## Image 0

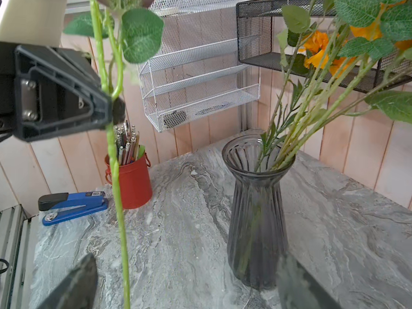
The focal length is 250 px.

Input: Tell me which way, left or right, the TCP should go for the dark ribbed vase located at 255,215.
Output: right
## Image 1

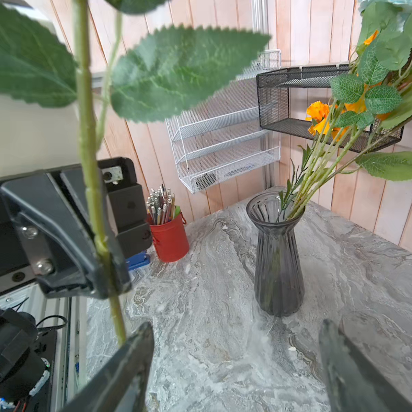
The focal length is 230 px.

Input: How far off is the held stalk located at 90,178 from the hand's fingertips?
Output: 8.3 cm
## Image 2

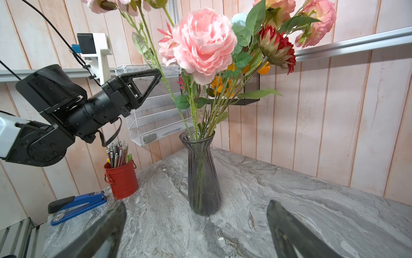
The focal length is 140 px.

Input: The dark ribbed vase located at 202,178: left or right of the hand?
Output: right
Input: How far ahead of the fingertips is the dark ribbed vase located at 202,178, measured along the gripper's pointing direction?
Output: 22.4 cm
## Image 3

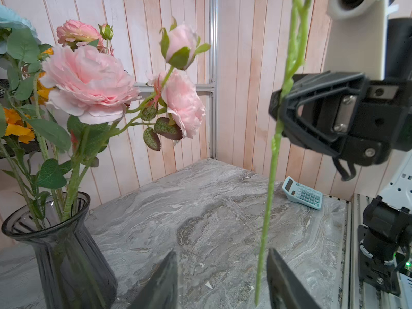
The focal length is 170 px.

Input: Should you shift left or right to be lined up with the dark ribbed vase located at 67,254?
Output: left
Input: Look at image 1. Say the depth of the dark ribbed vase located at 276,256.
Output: 39.9 cm
